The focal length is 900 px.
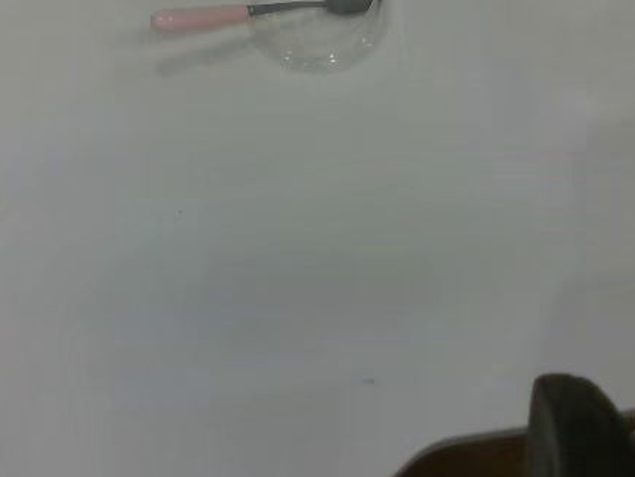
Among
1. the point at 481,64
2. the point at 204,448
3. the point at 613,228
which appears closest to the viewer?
the point at 204,448

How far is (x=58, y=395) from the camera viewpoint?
1.576 feet

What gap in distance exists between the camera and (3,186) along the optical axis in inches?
21.02

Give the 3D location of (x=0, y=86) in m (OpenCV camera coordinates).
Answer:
(-0.197, -0.095, 0.563)

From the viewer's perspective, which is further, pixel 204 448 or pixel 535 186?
pixel 535 186

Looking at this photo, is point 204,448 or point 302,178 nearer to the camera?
point 204,448

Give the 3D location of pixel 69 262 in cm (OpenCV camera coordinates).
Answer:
(-14.0, 1.4, 51.2)

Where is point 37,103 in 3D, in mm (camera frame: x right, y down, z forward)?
(-172, -83, 557)

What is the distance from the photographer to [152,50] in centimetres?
57.1

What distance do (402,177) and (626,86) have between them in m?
0.148

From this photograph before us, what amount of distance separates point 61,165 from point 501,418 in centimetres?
29.2

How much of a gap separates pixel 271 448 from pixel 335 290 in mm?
92

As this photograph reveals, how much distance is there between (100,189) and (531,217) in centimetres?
25.0

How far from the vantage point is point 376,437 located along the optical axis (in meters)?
0.465

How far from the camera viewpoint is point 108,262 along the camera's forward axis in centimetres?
51.1

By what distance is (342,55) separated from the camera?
1.851 feet

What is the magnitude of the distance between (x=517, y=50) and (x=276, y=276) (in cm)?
20.9

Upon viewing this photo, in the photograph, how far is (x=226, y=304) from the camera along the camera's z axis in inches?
19.63

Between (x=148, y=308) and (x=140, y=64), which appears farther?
(x=140, y=64)

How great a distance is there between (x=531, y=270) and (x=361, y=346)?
0.104m

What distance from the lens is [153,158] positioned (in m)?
0.539

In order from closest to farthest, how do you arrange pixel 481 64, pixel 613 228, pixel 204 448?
pixel 204 448 → pixel 613 228 → pixel 481 64

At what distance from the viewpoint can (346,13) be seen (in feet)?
1.884
